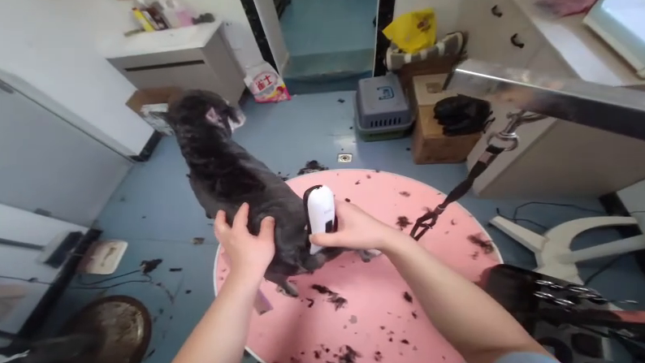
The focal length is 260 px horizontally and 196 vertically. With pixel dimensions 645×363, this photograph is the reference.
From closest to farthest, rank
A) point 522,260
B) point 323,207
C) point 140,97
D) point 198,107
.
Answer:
point 323,207 < point 198,107 < point 522,260 < point 140,97

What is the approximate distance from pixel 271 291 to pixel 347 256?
228mm

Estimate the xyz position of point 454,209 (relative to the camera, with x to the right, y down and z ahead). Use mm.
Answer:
(350, 105, 709)

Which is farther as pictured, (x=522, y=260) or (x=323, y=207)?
(x=522, y=260)

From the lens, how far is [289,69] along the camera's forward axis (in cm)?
235.9

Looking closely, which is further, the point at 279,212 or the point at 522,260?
the point at 522,260

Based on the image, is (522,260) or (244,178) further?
(522,260)

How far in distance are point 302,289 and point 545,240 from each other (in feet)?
4.218

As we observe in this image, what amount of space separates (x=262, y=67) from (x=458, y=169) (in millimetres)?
1842

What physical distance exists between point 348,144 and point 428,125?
57.1 cm

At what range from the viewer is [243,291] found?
1.057ft

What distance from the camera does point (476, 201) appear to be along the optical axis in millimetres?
1554

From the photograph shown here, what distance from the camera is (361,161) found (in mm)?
1863

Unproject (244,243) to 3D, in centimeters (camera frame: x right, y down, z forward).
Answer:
(-11.3, 12.1, 35.3)

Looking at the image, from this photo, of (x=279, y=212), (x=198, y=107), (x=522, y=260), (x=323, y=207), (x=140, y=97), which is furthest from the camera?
(x=140, y=97)

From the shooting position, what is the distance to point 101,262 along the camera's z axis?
1714mm

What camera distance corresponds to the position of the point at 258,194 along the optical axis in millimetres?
438

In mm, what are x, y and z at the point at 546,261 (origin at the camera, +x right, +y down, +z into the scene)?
(1027, 500, 1225)

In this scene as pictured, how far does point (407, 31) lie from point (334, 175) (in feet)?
5.472

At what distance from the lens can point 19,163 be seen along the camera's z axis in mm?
1549

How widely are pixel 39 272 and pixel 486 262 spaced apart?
99.46 inches

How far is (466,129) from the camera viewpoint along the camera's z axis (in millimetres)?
1560

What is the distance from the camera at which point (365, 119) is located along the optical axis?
1.741m
